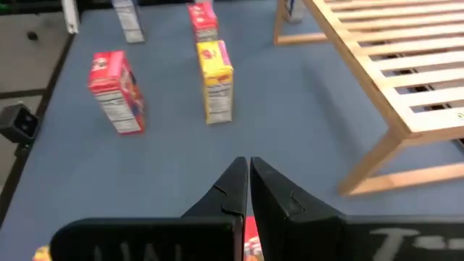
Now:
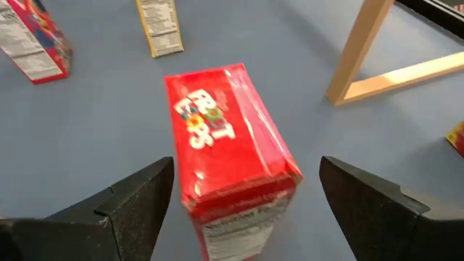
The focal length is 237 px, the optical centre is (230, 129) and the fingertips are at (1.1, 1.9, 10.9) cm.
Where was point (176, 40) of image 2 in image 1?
[228, 115]
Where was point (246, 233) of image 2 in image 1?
out of view
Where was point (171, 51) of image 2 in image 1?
[222, 121]
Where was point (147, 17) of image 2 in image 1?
[210, 103]
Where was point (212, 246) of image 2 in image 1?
out of view
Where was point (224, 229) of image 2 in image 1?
out of view
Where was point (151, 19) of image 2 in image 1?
[213, 104]
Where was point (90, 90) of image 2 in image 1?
[159, 145]
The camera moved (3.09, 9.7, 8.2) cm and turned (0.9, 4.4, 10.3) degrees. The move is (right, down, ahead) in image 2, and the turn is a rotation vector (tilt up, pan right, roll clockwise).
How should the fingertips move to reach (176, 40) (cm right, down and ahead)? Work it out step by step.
In image 1: (228, 115)
Lens distortion: small
Without the rotation = (228, 115) rotated by (-0.9, -4.4, -10.3) degrees = (208, 121)
Shift in y = 121 − 40 = 81 px
Pixels from centre = 121 − 129 = -8 px
Depth = (focal length × move down − pixels from centre × move ahead) ÷ shift = (237 × 9.7 − (-8) × 8.2) ÷ 81 = (2298.9 − (-65.6)) ÷ 81 = 2364.5 ÷ 81 = 29.2 cm
Right of the camera = (x − centre x) × depth ÷ focal length = (176 − 230) × 29.2 ÷ 237 = -6.7 cm
Down from the camera = (y − centre y) × depth ÷ focal length = (40 − 129) × 29.2 ÷ 237 = -11.0 cm
Offset = (right, down, depth) − fingertips = (-6.7, -11.0, 29.2) − (1.1, 1.9, 10.9) = (-7.8, -12.9, 18.3) cm
Between the fingers? no
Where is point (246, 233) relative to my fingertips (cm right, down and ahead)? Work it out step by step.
In image 1: out of view, so can't triangulate
Estimated depth ≈ 11.2 cm
Right of the camera = (x − centre x) × depth ÷ focal length = (246 − 230) × 11.2 ÷ 237 = 0.8 cm
Down from the camera = (y − centre y) × depth ÷ focal length = (233 − 129) × 11.2 ÷ 237 = 4.9 cm
Offset = (right, down, depth) − fingertips = (0.8, 4.9, 11.2) − (1.1, 1.9, 10.9) = (-0.3, 3.0, 0.3) cm
Between the fingers? no
